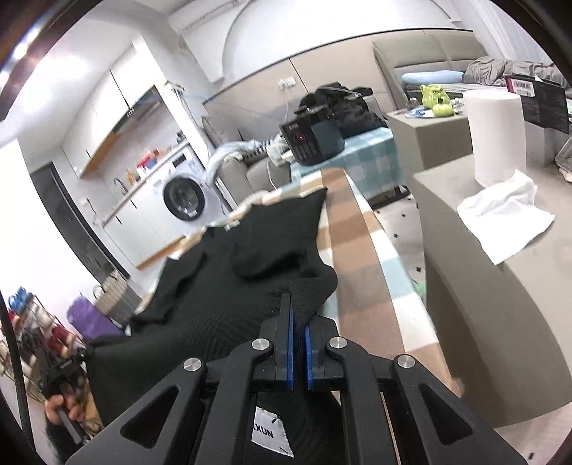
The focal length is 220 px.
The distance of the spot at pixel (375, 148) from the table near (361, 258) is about 1.00 m.
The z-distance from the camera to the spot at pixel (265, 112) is 2.67 m.
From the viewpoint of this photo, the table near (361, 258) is 0.35 m away.
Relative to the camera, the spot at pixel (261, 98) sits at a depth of 2.55 m.
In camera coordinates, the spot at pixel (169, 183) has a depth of 2.23 m.
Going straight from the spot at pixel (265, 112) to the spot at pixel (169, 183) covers 1.63 m.
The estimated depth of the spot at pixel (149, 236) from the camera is 2.82 m.
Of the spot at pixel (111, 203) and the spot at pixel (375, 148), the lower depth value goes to the spot at pixel (375, 148).
